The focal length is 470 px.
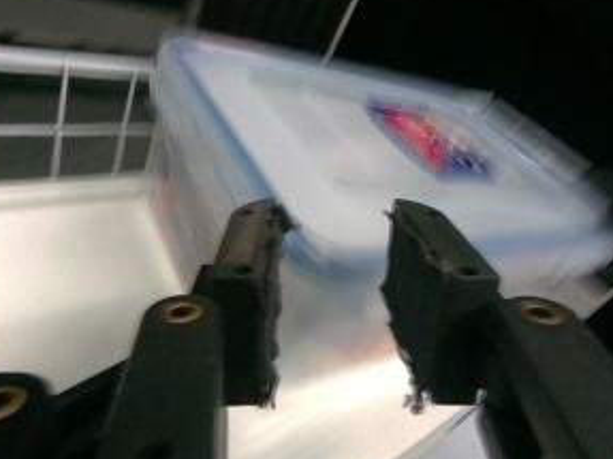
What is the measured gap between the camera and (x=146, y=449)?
0.160ft

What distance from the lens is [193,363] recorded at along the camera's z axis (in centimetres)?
6.1

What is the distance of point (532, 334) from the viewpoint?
65 mm

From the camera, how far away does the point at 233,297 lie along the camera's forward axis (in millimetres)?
79

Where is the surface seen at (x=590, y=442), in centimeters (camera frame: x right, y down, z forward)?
(2.9, 2.2, 4.8)

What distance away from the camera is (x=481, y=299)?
0.078m

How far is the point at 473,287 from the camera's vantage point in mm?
77

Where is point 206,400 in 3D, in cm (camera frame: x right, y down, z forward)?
(-1.2, 2.0, 5.5)

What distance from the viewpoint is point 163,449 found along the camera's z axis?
5.0 cm

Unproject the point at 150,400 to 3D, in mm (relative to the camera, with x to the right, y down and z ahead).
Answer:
(-19, 20, 55)

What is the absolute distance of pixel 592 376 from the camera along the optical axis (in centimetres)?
5.7

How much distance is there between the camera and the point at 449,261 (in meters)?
0.082
